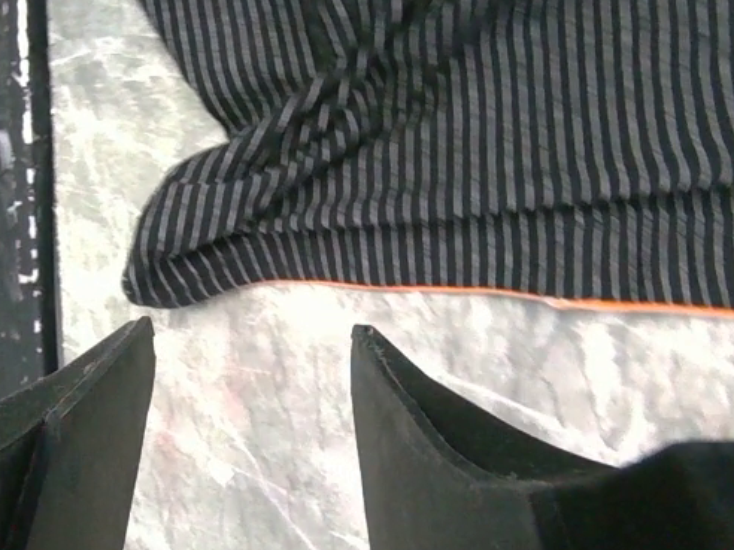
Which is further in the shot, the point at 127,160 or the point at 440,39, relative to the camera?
the point at 127,160

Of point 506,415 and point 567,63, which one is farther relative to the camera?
point 506,415

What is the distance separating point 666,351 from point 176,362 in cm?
17.3

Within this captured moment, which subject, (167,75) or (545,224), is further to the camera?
(167,75)

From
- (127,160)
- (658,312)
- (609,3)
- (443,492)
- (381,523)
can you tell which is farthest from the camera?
(127,160)

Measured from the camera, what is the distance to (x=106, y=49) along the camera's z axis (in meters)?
0.236

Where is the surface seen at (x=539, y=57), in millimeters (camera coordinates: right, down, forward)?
(51, -66, 203)

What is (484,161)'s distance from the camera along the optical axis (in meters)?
0.206

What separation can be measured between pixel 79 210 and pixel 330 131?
0.115 meters

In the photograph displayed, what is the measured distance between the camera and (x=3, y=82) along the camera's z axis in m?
0.246

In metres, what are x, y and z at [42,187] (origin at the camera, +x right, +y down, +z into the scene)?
(-0.136, -0.037, 0.254)

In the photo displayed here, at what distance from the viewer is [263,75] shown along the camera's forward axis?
0.213 m

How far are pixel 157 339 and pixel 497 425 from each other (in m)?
0.190

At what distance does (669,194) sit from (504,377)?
3.02 inches

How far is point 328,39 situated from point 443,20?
3.6cm

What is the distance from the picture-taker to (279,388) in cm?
24.6

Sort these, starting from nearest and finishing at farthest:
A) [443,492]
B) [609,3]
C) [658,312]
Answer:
[443,492] < [609,3] < [658,312]

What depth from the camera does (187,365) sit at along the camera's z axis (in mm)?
252

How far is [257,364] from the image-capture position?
24.6 cm

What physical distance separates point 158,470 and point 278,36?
0.179 metres

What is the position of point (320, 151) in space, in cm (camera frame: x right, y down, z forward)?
(-1.6, -4.0, 20.7)

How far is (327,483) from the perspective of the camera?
0.249 metres

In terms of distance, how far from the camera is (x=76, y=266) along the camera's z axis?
25.4cm
